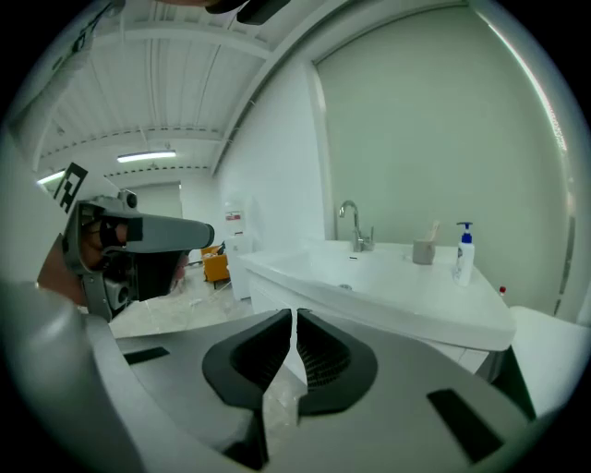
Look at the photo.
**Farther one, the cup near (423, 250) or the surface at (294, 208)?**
The surface at (294, 208), by depth.

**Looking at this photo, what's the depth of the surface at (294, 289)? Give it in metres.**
Approximately 0.442 m.

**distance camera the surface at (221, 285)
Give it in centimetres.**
Looks like 225.5 cm.

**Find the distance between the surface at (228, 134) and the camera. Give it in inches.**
It's 85.9 in away.

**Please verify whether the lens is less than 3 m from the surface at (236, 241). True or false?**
True.

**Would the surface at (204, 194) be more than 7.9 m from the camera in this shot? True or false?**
False.

